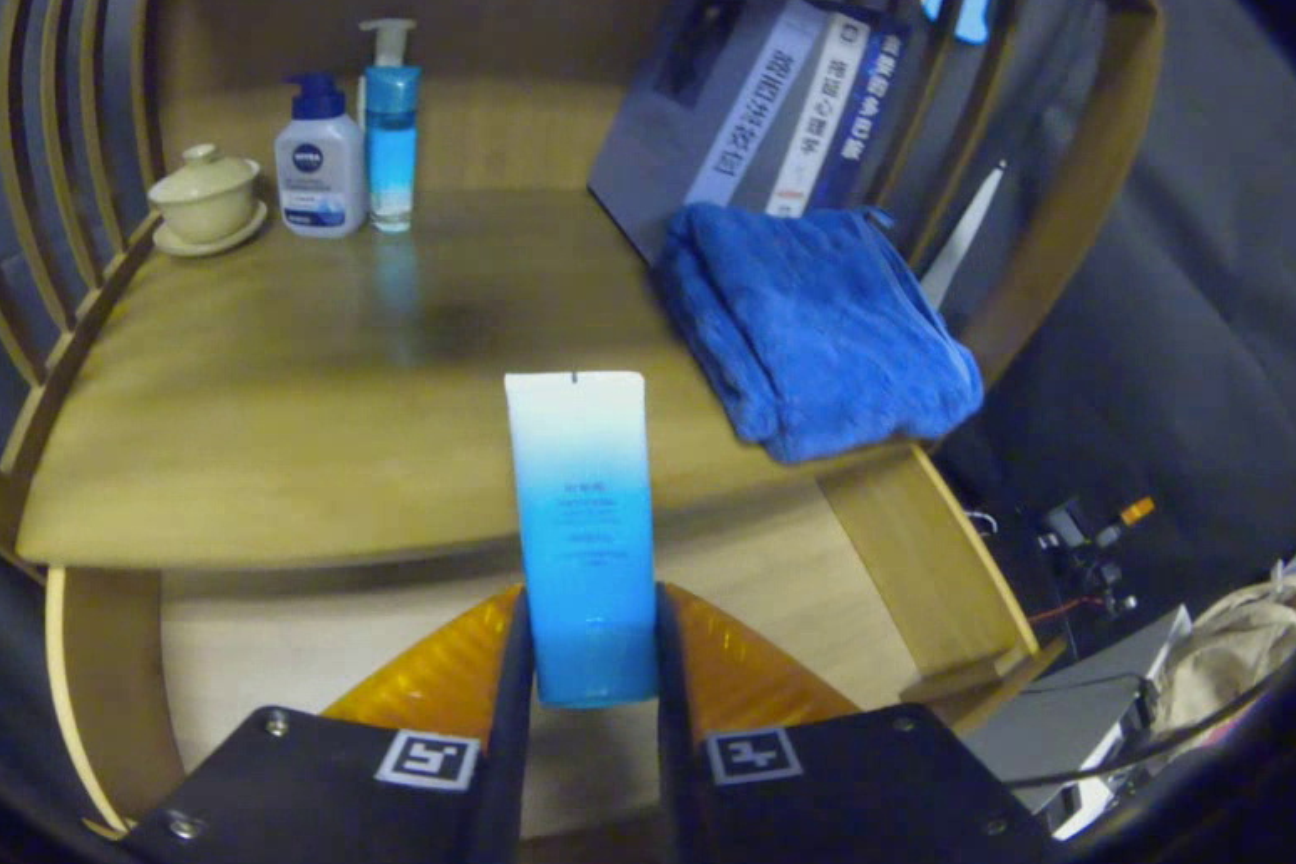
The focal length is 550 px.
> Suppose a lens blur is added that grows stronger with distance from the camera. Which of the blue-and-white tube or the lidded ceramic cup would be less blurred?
the blue-and-white tube
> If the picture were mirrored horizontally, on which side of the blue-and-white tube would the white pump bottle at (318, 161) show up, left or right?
right
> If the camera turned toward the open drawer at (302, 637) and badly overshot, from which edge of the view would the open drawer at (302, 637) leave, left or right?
right
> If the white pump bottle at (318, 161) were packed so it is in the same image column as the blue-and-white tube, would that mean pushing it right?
yes
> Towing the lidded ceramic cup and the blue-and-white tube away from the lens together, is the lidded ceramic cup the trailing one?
no
